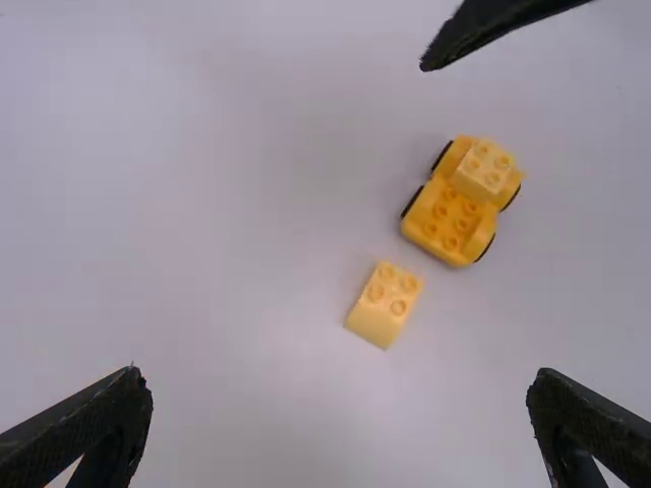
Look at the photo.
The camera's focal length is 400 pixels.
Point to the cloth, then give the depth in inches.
Cloth not visible
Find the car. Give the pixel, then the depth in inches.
[460, 201], 11 in
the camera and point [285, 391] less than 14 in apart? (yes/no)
Yes
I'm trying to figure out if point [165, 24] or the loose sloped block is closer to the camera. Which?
The loose sloped block
